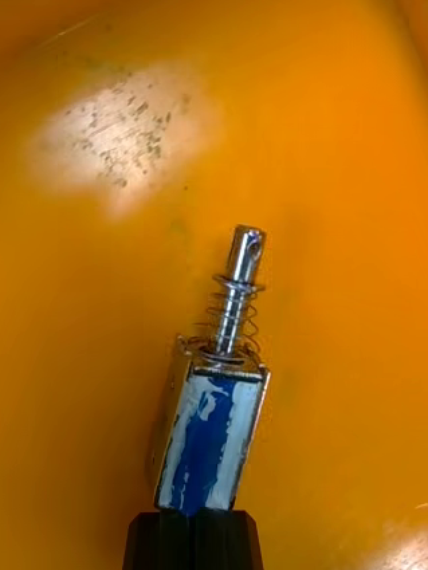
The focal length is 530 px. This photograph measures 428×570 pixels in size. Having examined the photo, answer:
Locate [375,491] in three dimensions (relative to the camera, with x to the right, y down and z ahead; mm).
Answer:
(36, 46, 119)

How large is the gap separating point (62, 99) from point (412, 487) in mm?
112

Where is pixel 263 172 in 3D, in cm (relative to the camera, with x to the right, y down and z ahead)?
(1.0, -2.3, 10.9)

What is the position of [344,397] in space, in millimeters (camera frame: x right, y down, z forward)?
(28, 24, 116)

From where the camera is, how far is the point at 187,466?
9.4 centimetres

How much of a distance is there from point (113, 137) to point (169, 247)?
2.4cm

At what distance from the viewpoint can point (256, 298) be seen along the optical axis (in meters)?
0.11

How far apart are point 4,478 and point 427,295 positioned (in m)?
0.10

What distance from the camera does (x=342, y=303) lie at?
114 mm

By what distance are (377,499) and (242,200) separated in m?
0.07

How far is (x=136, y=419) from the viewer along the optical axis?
10.6 cm

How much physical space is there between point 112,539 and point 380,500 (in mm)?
60

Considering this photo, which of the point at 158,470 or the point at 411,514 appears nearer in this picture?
the point at 158,470

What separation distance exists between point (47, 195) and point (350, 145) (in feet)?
0.21

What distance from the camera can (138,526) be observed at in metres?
0.10

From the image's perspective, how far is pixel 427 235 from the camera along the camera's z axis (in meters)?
0.12

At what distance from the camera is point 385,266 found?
116mm

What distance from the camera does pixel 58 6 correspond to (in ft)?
0.30

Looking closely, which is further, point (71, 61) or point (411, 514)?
point (411, 514)

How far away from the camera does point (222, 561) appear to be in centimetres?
8.7

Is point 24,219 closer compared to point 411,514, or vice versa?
point 24,219
